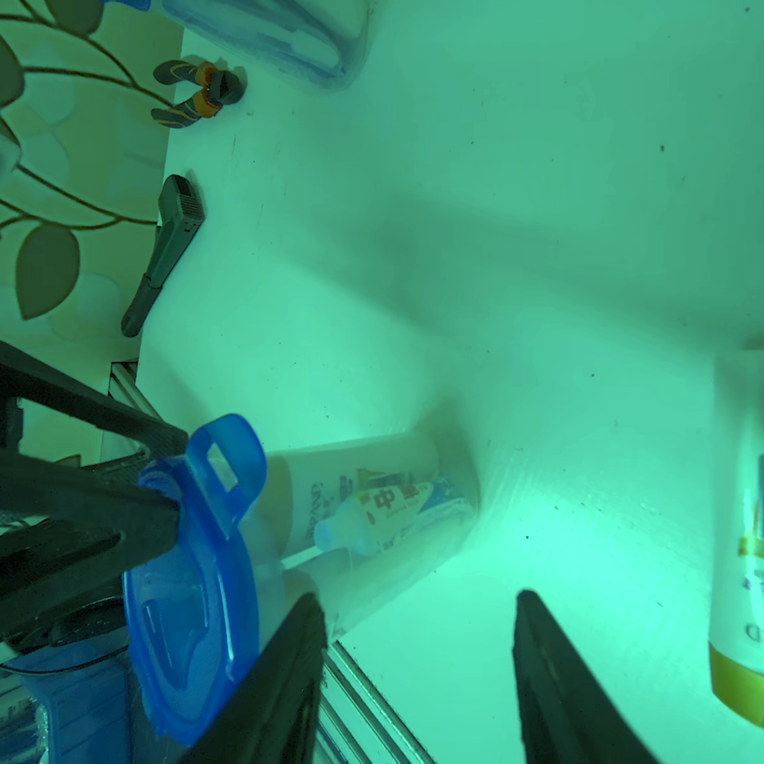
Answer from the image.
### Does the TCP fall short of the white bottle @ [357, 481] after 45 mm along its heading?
Yes.

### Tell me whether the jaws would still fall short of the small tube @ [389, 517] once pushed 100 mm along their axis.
No.

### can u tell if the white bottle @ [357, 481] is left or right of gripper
Left.

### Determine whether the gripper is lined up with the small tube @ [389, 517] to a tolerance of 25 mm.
No.

